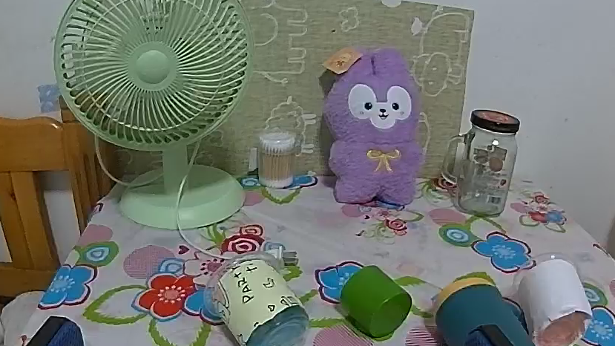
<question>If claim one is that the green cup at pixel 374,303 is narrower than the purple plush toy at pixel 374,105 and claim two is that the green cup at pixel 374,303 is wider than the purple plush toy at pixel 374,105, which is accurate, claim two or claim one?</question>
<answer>Claim one.</answer>
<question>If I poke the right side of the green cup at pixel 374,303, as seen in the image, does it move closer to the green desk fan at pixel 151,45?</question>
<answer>Yes.</answer>
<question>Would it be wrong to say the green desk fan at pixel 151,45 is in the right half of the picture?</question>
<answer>Yes.</answer>
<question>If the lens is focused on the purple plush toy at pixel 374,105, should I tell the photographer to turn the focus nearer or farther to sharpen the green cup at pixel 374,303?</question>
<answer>Nearer.</answer>
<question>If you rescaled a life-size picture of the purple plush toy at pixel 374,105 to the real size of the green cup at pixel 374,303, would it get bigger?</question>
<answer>No.</answer>
